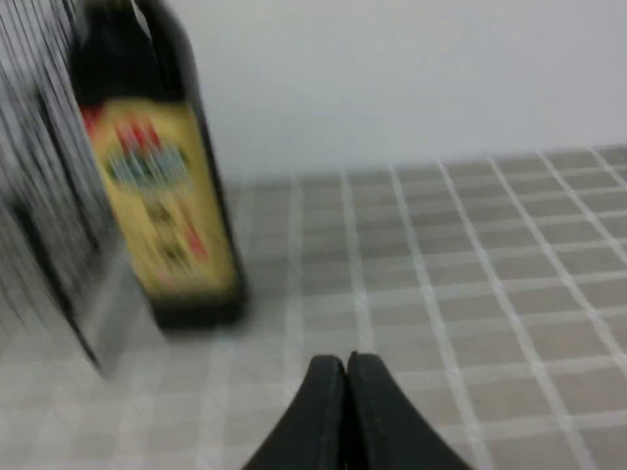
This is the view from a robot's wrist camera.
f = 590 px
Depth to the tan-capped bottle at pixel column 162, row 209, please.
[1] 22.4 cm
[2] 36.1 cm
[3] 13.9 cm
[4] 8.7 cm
2
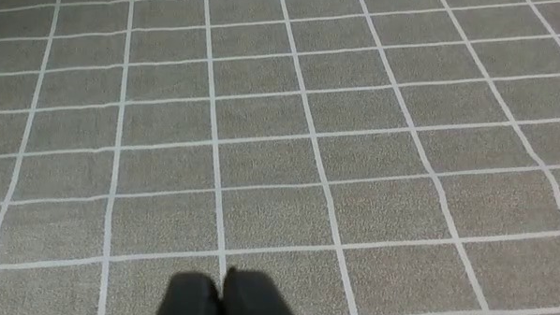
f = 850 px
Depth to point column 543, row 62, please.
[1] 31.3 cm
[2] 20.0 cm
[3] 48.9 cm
3
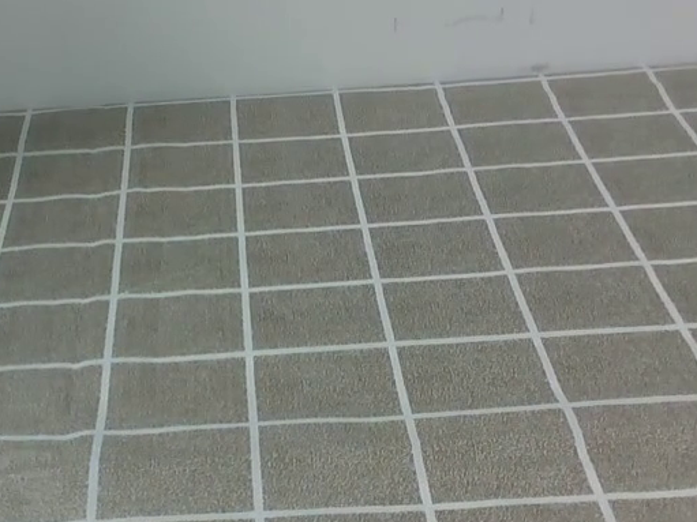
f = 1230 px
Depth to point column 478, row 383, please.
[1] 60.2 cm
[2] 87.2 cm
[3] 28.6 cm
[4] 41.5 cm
4
